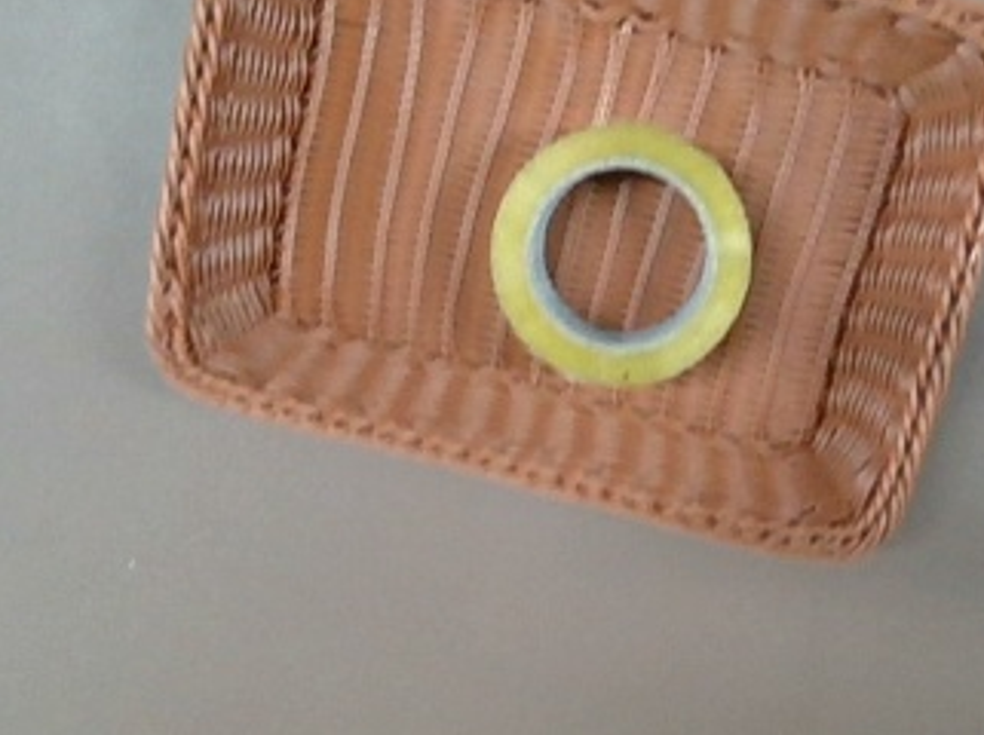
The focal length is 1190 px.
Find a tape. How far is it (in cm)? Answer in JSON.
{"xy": [620, 359], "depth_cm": 54.0}
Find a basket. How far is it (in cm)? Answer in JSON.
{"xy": [234, 154], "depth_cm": 52.9}
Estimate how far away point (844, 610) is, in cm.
59.8
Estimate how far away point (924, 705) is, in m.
0.607
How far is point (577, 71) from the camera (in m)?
0.548
